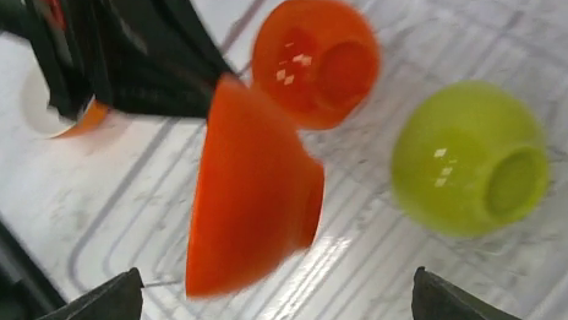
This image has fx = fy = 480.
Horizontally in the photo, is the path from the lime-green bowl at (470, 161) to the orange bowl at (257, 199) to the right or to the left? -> left
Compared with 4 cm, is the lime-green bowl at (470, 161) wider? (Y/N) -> Y
